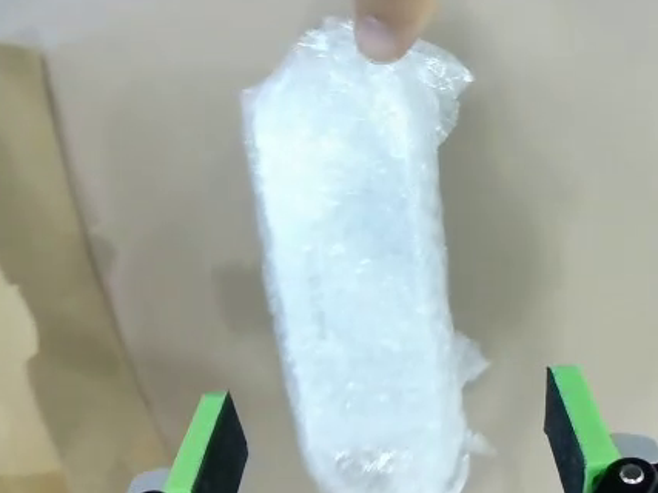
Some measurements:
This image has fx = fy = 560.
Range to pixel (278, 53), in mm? 239
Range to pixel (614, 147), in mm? 231
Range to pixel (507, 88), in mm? 232
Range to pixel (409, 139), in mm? 163
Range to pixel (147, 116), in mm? 250
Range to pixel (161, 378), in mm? 274
